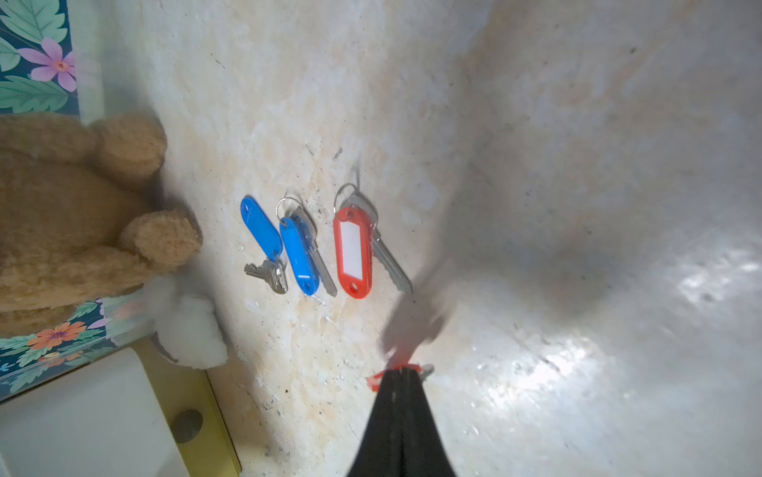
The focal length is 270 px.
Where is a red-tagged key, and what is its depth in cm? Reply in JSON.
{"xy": [353, 224], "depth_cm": 13.5}
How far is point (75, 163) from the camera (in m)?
0.20
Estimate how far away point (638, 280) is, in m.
0.08
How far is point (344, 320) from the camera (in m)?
0.16
